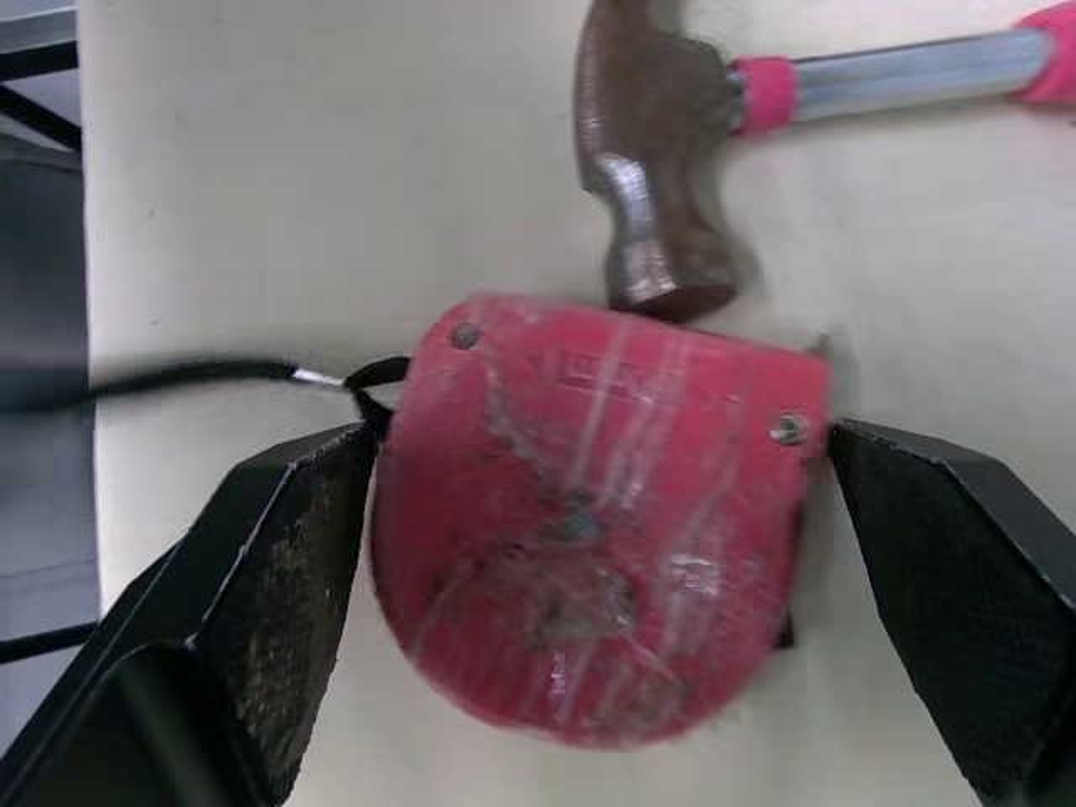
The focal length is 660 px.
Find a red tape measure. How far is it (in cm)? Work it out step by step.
Pixel: (587, 557)
Opposite edges: (539, 734), (631, 316)
Size in the image = √((631 − 539)² + (734 − 316)²) = 428 px
Real size ≈ 5.6 cm
Distance = focal length × real size ÷ size in the image = 660 × 5.6 ÷ 428 = 8.6 cm
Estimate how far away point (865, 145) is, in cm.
11.6
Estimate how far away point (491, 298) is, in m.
0.093
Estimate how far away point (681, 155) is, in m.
0.106
